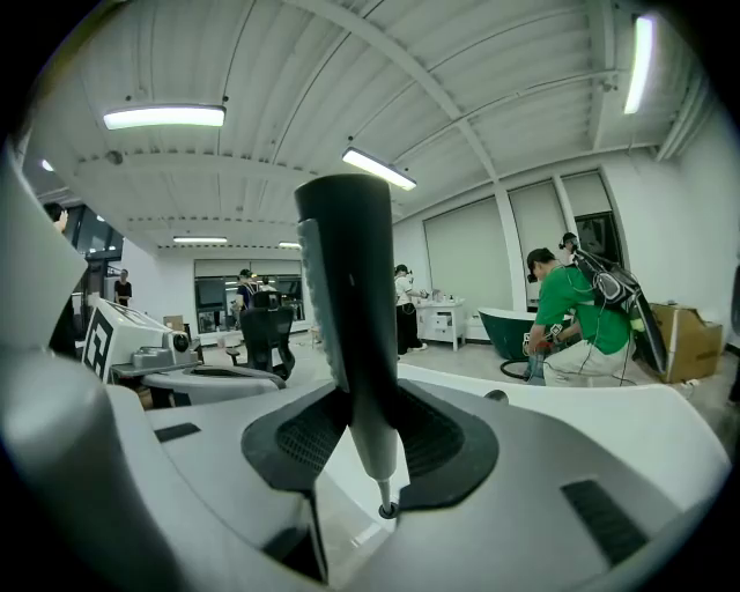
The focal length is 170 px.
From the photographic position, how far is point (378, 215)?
0.063 meters

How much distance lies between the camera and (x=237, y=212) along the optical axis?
9.238 feet

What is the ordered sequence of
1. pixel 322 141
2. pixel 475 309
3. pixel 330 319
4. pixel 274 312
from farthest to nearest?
pixel 475 309
pixel 322 141
pixel 274 312
pixel 330 319

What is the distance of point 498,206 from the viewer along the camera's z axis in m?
2.415

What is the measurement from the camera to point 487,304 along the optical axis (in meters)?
2.823

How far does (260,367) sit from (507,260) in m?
3.699

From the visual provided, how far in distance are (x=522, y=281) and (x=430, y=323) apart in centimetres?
167.2

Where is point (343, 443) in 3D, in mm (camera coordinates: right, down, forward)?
(-116, 585, 561)

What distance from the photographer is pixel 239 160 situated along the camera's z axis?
1.565 m

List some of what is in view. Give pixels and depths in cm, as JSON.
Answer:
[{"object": "dark handle", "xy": [347, 288], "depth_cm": 6.4}]

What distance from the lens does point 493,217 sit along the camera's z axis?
2.592m

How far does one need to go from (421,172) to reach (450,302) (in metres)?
2.249

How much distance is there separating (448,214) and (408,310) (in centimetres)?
217.0

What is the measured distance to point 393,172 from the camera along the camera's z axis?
2.013 m

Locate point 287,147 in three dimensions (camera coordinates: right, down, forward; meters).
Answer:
(-1.069, -1.837, 1.652)

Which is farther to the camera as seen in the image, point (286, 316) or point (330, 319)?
point (286, 316)

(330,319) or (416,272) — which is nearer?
(330,319)

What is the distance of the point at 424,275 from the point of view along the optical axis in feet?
12.160
